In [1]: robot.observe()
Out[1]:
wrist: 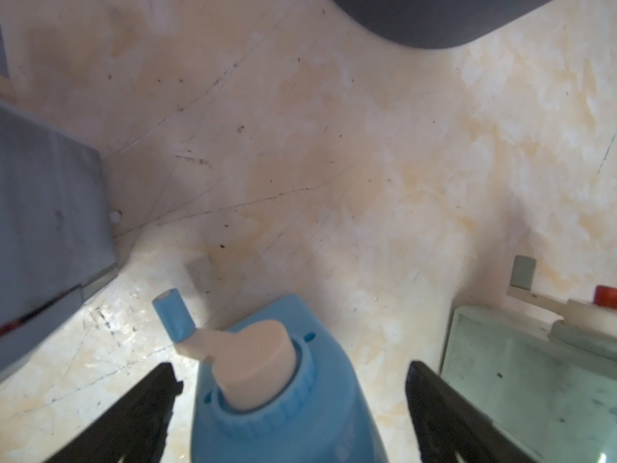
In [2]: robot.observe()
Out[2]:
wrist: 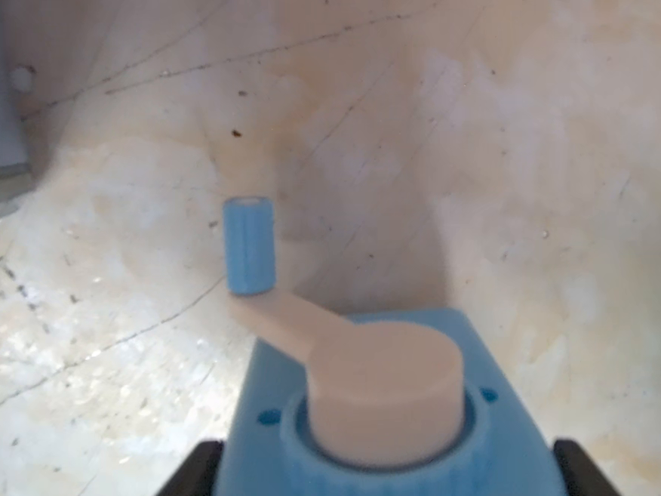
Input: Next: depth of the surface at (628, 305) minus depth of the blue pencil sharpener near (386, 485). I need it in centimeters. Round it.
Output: approximately 10 cm
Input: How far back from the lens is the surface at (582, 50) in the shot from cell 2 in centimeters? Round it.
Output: approximately 15 cm
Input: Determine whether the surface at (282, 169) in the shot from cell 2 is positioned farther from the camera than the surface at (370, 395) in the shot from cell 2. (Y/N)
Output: Y
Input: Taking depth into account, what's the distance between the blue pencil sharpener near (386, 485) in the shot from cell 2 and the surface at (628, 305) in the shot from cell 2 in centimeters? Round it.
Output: approximately 14 cm
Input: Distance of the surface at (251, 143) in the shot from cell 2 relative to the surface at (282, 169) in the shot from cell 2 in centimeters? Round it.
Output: approximately 1 cm
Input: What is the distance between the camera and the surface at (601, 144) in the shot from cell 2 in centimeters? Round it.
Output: approximately 16 cm
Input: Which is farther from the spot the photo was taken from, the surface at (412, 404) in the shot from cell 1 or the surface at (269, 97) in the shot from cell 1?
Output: the surface at (269, 97) in the shot from cell 1
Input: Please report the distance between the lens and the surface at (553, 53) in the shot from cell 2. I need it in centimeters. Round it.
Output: approximately 15 cm
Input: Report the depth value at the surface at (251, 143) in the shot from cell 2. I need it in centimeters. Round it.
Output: approximately 14 cm
